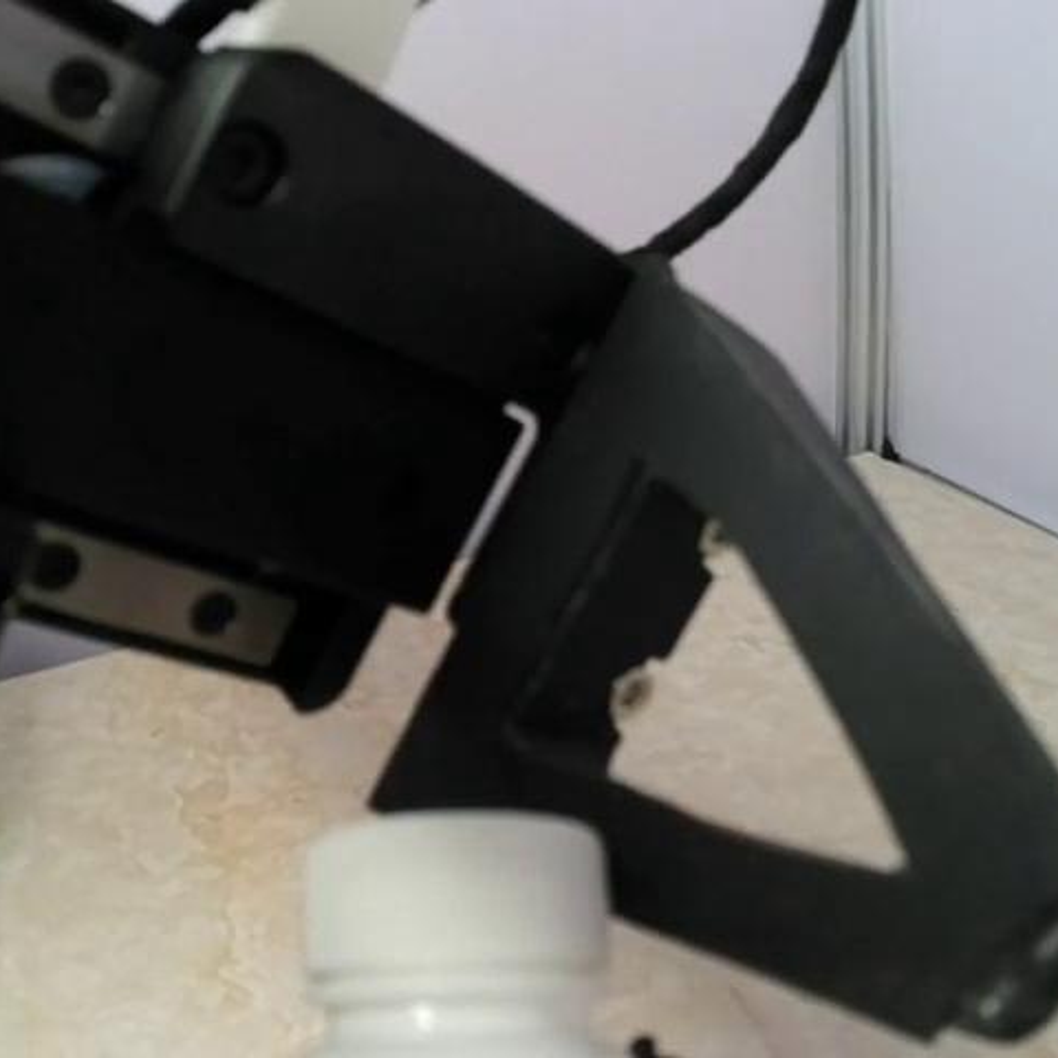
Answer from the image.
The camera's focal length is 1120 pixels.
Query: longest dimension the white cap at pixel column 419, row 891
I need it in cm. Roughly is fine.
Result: 2cm
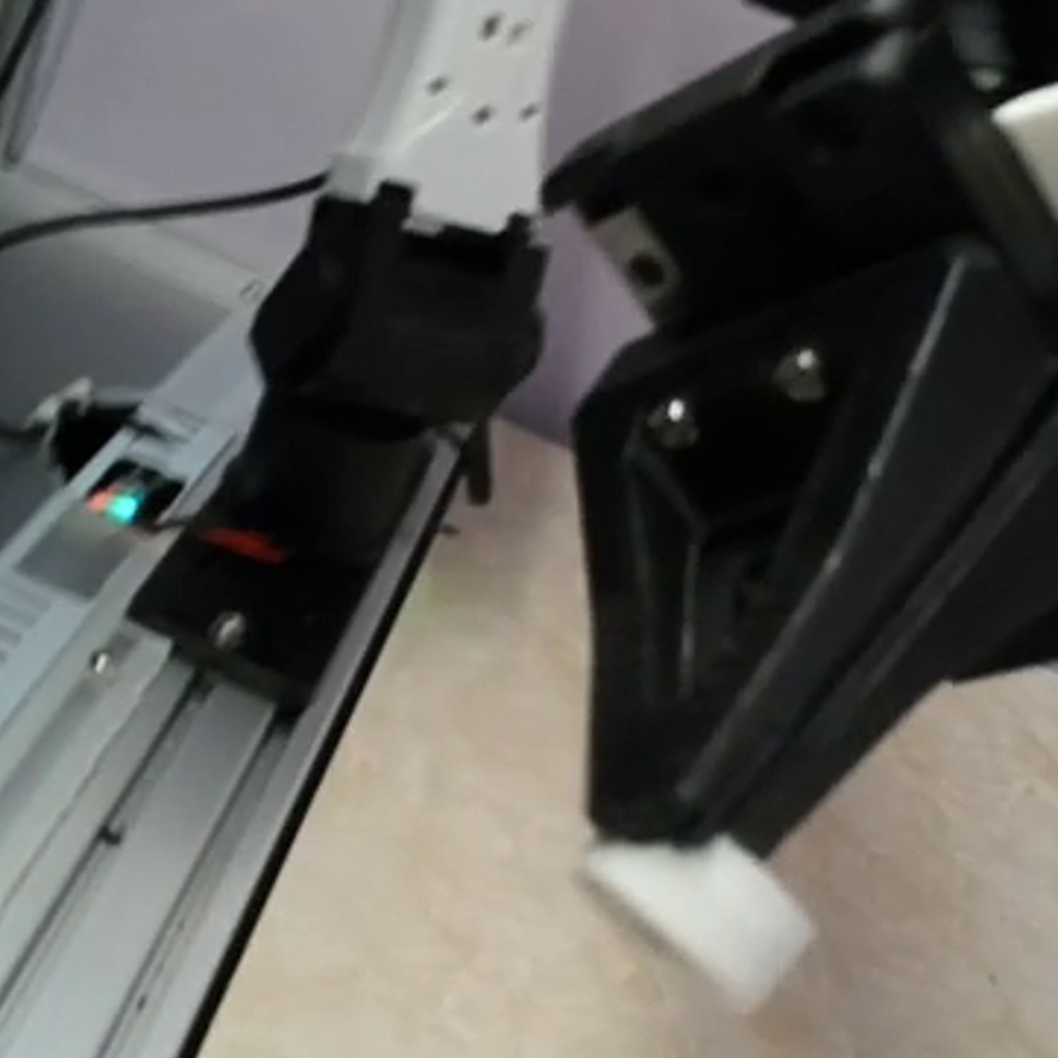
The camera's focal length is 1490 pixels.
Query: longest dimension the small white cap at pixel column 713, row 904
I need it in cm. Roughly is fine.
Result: 2cm
